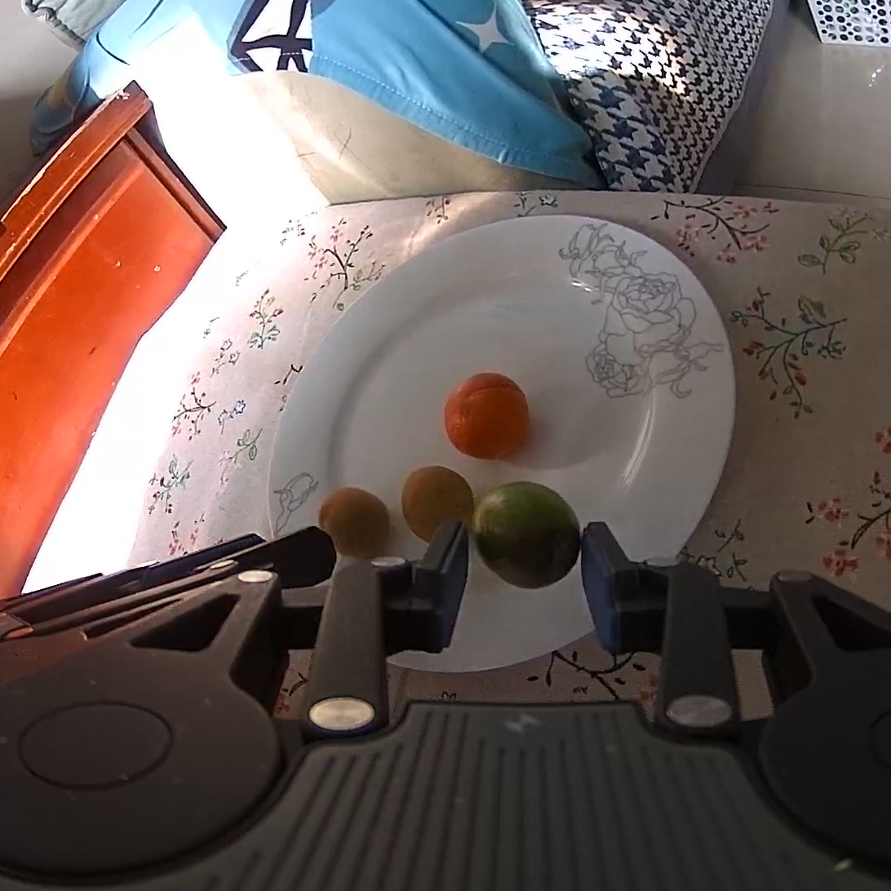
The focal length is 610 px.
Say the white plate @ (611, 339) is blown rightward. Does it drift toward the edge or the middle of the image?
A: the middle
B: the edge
B
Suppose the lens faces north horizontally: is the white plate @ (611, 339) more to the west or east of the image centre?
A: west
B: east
B
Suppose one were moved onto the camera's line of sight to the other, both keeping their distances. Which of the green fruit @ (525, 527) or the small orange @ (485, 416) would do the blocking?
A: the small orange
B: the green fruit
B
